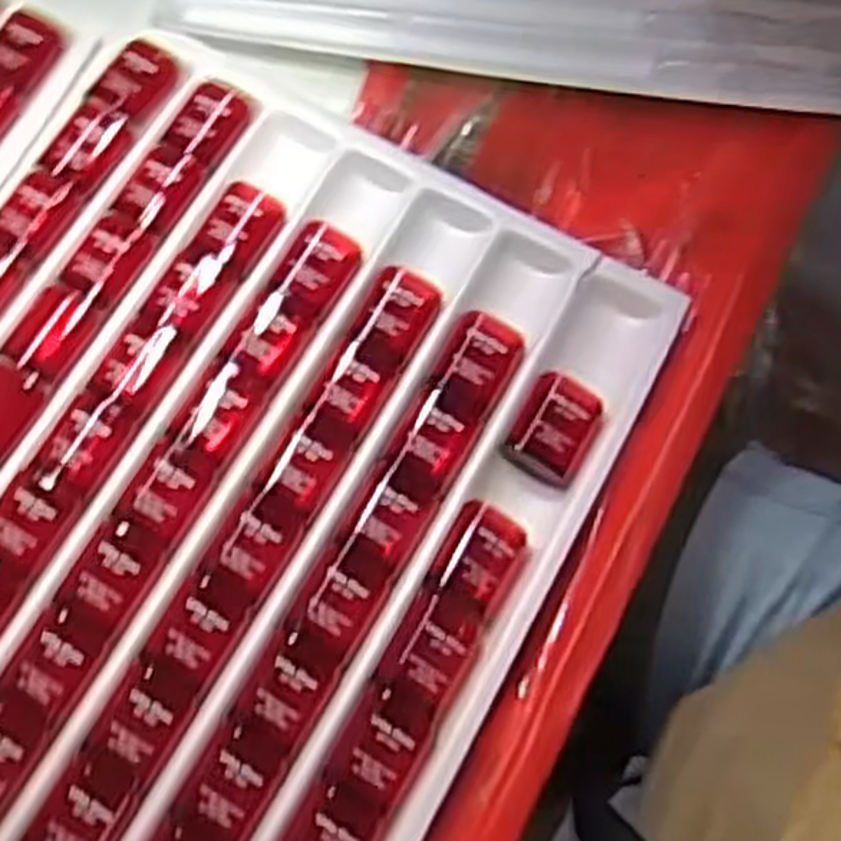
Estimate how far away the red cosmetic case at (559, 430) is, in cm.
46.5
